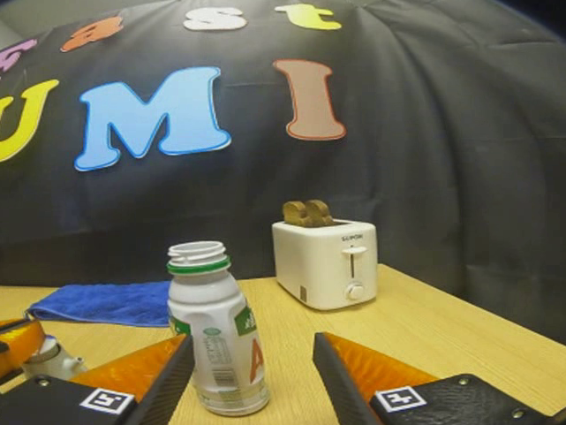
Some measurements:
The camera sees the spot at pixel (x=120, y=278) at a depth of 515 mm.
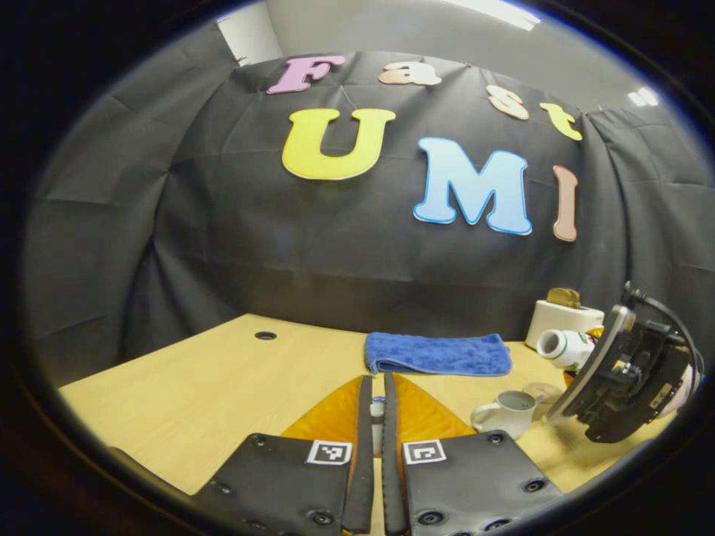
The camera sees the spot at pixel (x=453, y=378) at a depth of 426 mm.
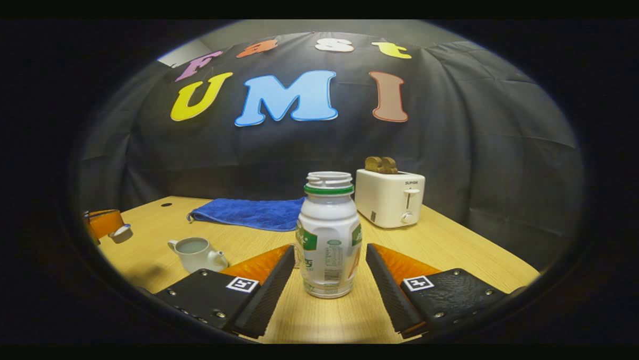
The camera sees the spot at pixel (x=403, y=178) at a depth of 316 mm.
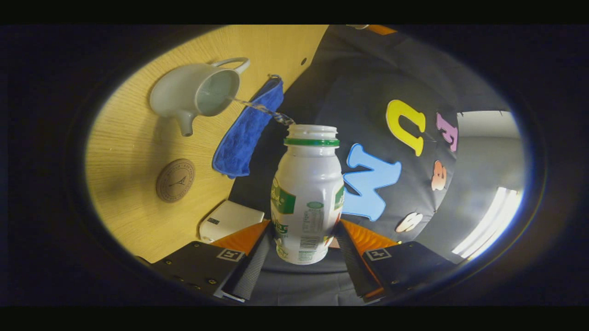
The camera sees the spot at pixel (x=391, y=251) at a depth of 60 mm.
